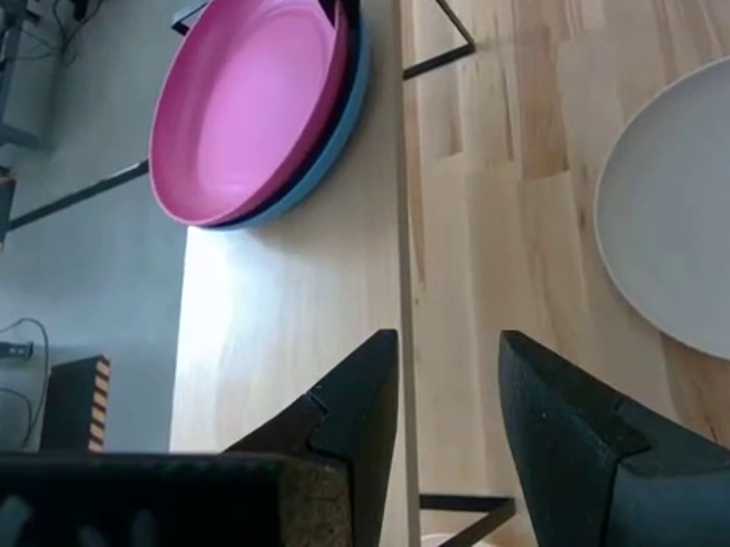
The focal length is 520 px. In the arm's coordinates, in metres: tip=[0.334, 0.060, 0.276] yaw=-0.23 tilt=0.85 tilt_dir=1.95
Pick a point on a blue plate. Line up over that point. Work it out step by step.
Blue plate: pixel (345, 107)
Spot straight below the gripper: (666, 407)
Error right in the image ≈ -0.125 m
Error up in the image ≈ 0.169 m
Image right, in the arm's axes = (cos(yaw), sin(yaw)) = (cos(-0.23), sin(-0.23)) = (0.974, -0.228)
Image up, in the arm's axes = (-sin(yaw), cos(yaw)) = (0.228, 0.974)
Move = error right · image right + error up · image up = -0.125 · (0.974, -0.228) + 0.169 · (0.228, 0.974) = (-0.083, 0.193) m
Goal = tip + move = (0.334, 0.060) + (-0.083, 0.193) = (0.251, 0.253) m
Distance to move = √((-0.083)² + 0.193²) = 0.210 m
Lined up already (within 0.02 m)? 0.210 ≥ 0.02, so no
